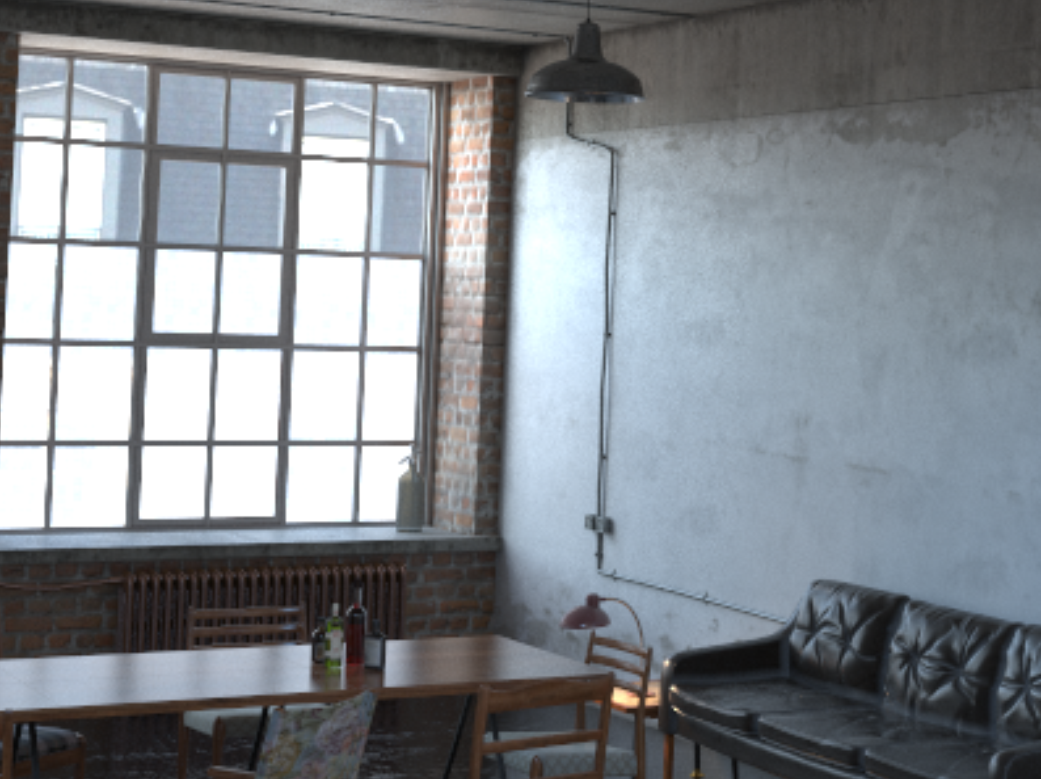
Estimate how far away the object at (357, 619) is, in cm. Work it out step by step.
Edge pixels: (357, 579), (355, 671)
Real size ≈ 34.9 cm
Size in pixels = √((357 - 355)² + (671 - 579)²) = 92 px
Focal length ≈ 2330 px
Distance from the camera = focal length × real size / size in pixels = 2330 × 34.9 / 92 = 883.9 cm
